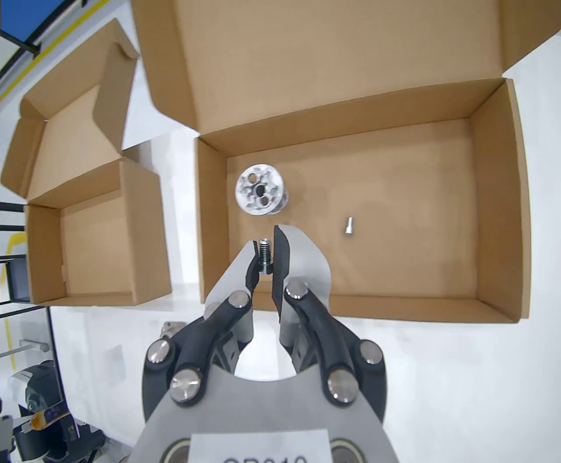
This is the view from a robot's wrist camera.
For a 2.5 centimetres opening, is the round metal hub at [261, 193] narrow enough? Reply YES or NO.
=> NO
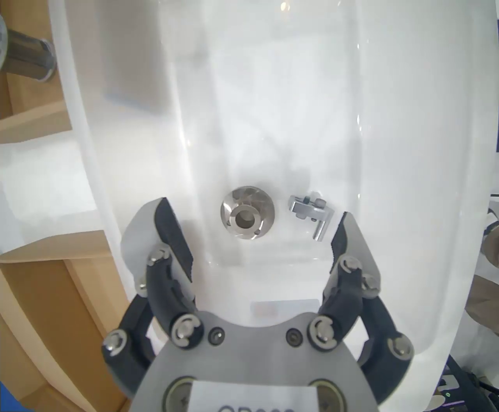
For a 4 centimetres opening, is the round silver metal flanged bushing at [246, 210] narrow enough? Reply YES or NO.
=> NO
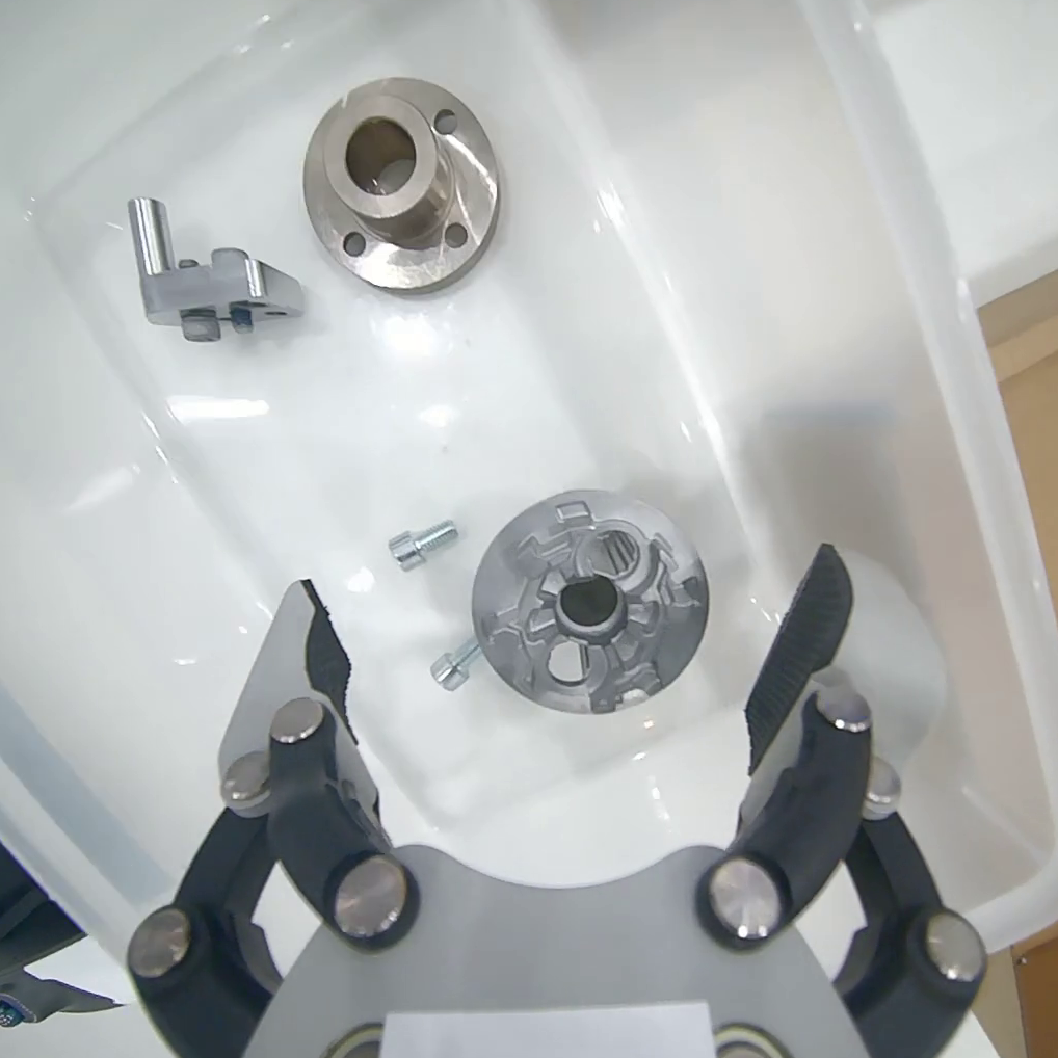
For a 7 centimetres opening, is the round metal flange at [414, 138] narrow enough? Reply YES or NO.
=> YES
